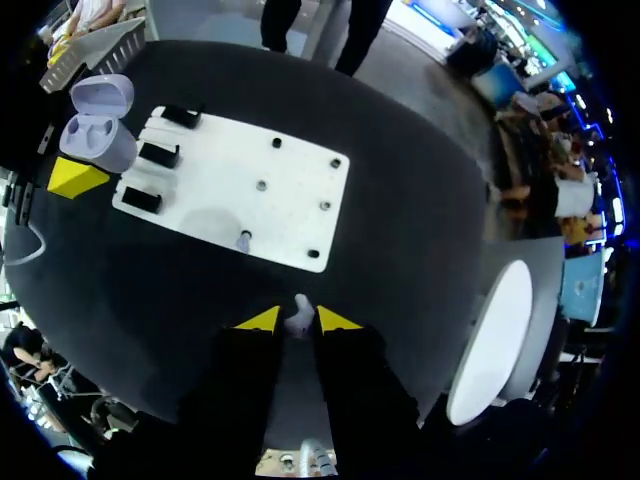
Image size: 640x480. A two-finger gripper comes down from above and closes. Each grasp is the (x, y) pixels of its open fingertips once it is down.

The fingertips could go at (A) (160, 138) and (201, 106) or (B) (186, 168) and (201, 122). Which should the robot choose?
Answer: A

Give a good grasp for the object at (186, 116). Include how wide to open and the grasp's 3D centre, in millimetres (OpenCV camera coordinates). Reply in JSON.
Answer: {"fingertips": [[178, 134], [191, 109]], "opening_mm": 42, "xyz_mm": [-161, -148, 215]}

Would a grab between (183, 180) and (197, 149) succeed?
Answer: No

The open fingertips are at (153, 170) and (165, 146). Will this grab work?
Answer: Yes

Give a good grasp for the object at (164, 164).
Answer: [[157, 175], [169, 145]]

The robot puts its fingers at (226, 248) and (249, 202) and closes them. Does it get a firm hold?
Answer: No

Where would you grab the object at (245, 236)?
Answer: [[229, 243], [258, 244]]

